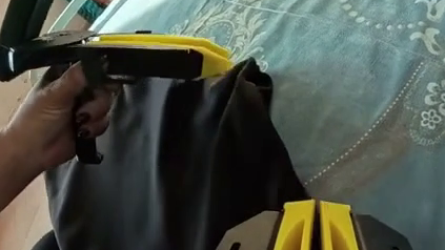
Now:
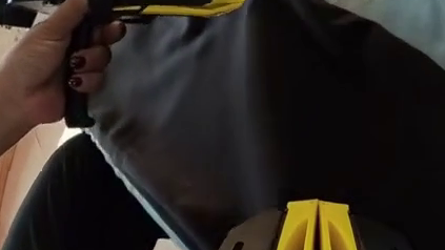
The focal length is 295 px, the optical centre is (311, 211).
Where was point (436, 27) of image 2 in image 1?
[432, 242]
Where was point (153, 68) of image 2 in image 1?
[127, 197]
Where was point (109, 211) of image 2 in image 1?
out of view
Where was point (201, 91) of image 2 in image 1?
out of view
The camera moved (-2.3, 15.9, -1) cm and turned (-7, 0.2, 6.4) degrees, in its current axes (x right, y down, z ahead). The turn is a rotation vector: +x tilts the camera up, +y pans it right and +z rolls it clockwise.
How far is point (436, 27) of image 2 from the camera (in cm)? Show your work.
Same point in image 1: (432, 242)
Lens distortion: too large to triangulate
Estimated depth ≈ 23.2 cm
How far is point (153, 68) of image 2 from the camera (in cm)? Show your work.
Same point in image 1: (127, 197)
Lens distortion: too large to triangulate
Estimated depth ≈ 33.7 cm
